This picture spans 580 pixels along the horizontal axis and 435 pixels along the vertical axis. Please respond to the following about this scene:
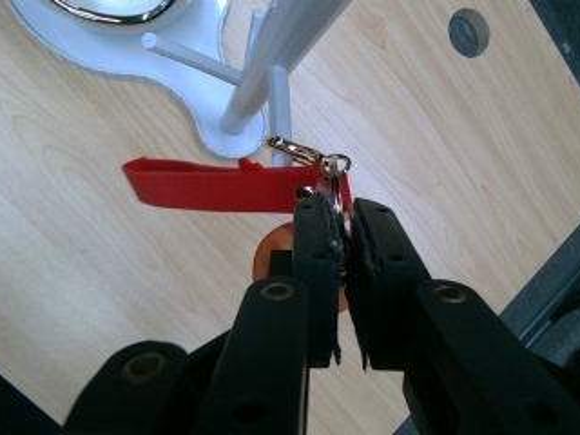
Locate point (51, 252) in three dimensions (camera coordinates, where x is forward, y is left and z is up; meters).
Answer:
(0.312, 0.184, -0.027)

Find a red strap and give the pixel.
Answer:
[214,185]

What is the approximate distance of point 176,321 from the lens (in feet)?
1.104

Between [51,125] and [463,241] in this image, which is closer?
[51,125]

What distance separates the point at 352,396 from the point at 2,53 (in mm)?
412

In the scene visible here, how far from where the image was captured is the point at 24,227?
1.007 ft

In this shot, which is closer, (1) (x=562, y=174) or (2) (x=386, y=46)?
(2) (x=386, y=46)

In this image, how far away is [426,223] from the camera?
0.392m

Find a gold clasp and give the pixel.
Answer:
(296, 153)

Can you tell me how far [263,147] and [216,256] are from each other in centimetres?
10.3

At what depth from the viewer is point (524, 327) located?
131.4 cm

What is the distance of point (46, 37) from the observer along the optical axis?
0.296 m

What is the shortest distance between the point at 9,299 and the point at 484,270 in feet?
1.425

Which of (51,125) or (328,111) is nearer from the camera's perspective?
(51,125)

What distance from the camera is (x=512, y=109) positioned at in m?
0.410

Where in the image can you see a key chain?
[328,182]

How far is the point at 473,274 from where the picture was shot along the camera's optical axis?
409 mm

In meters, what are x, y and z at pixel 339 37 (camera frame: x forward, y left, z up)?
(0.360, -0.046, 0.166)

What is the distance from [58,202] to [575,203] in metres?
0.526

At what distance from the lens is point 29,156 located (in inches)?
12.06
